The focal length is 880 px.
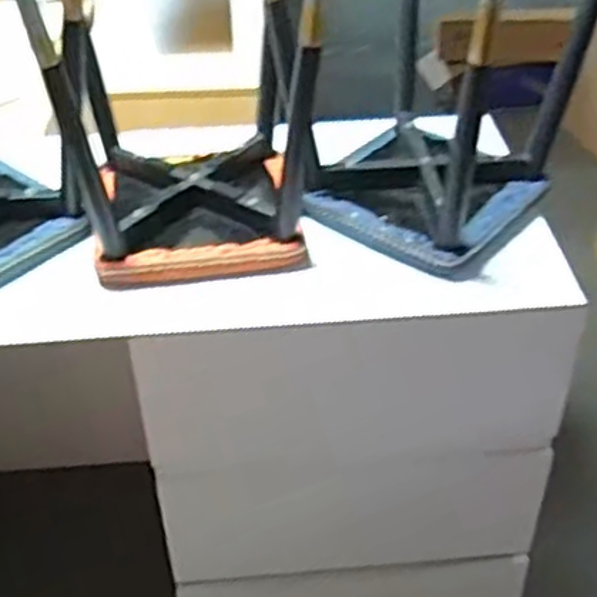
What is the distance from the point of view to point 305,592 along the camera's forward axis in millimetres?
1590

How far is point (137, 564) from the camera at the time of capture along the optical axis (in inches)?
69.09

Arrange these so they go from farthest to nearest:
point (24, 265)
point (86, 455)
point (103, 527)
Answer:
point (86, 455), point (103, 527), point (24, 265)

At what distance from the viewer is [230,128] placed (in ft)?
4.587

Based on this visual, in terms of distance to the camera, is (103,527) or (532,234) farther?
(103,527)

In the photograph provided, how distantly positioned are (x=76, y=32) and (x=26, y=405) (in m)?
1.101

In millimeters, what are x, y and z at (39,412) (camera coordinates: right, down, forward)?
(-598, 263, 2034)

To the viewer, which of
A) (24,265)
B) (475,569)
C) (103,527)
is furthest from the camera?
(103,527)

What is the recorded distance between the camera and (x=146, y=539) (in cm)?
175.7

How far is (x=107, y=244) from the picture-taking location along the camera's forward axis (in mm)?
1181

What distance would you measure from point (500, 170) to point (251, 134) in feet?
1.299

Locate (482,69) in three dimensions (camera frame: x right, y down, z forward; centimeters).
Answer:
(21.0, -26.2, 100.2)

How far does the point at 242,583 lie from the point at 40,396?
74.6cm

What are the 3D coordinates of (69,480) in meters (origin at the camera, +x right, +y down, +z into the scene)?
(-0.457, 0.363, 1.756)

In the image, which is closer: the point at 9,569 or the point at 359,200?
the point at 359,200

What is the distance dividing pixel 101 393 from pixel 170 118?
2.825ft

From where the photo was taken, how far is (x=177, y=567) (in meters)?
1.480

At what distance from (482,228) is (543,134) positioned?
0.187 metres

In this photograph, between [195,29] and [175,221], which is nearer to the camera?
[175,221]

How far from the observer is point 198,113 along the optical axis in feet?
4.655

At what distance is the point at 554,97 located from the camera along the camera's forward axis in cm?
129.6

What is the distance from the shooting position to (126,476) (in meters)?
1.777

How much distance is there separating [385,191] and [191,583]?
74.4cm
